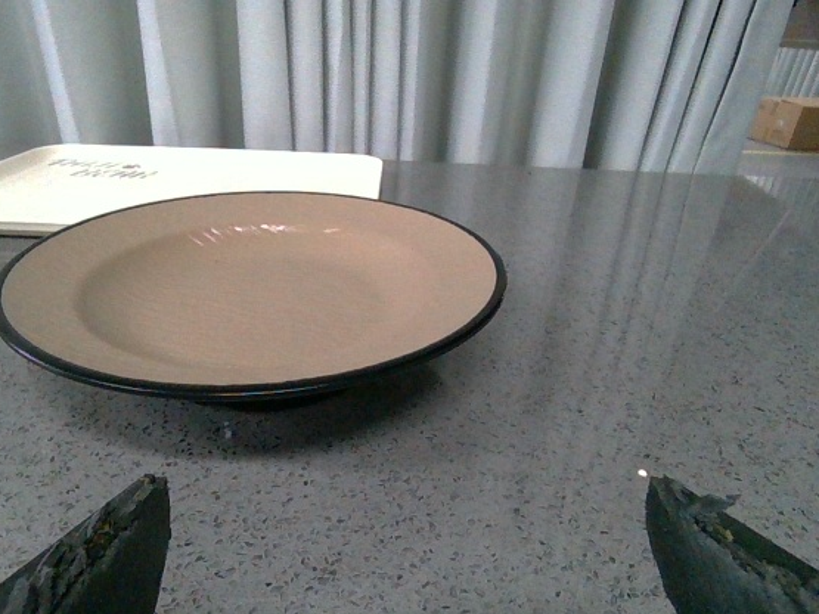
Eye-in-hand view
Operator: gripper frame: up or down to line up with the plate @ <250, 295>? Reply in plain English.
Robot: In the end effector's frame, pointing straight at the plate @ <250, 295> requires the gripper to move down.
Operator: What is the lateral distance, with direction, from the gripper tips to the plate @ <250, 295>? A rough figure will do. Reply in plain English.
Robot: The arm's lateral step to align the jaws with the plate @ <250, 295> is 61 mm to the left.
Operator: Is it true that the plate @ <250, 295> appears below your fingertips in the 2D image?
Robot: No.
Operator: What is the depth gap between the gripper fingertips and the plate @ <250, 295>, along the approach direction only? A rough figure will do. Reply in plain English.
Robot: The approach-axis offset between the TCP and the plate @ <250, 295> is 213 mm.
